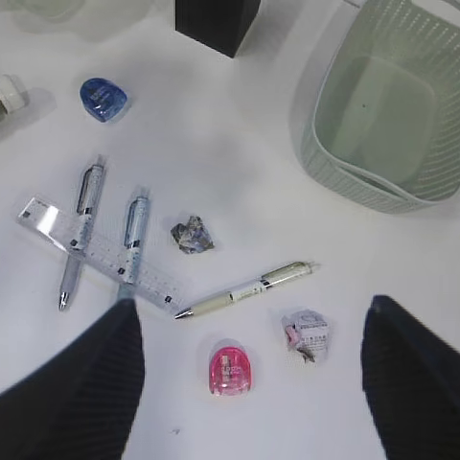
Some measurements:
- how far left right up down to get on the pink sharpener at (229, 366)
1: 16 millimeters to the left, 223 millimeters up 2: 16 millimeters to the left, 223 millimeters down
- 2
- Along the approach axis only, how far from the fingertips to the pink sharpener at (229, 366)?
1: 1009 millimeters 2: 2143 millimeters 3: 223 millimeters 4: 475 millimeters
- 3
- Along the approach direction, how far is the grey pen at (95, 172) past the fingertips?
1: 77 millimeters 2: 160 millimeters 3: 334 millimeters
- 3
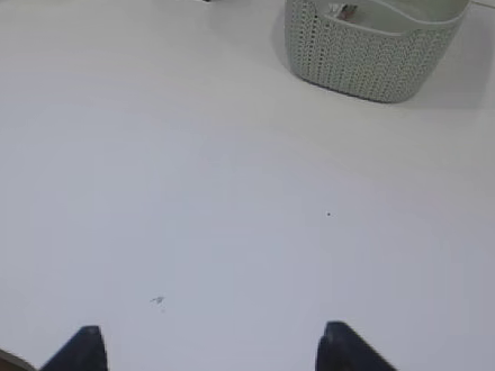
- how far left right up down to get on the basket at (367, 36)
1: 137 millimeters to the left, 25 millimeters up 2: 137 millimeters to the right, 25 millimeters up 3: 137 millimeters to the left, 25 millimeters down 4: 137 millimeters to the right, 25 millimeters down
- 2
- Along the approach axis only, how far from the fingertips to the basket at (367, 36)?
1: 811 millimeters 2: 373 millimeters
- 2
